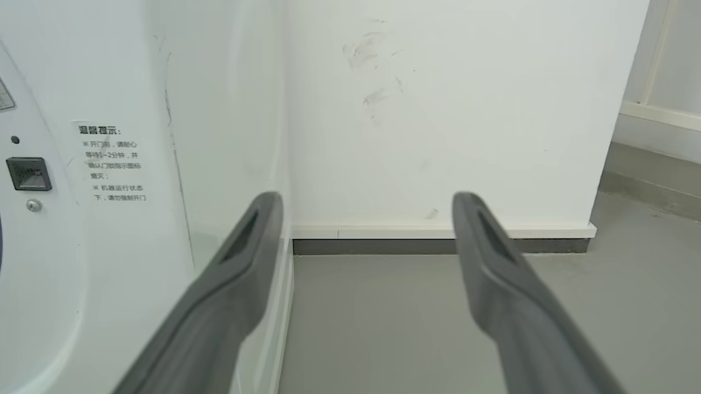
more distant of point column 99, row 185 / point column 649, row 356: point column 649, row 356
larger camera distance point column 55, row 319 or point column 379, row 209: point column 379, row 209
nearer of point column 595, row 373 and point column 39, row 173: point column 595, row 373
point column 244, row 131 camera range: 17 inches
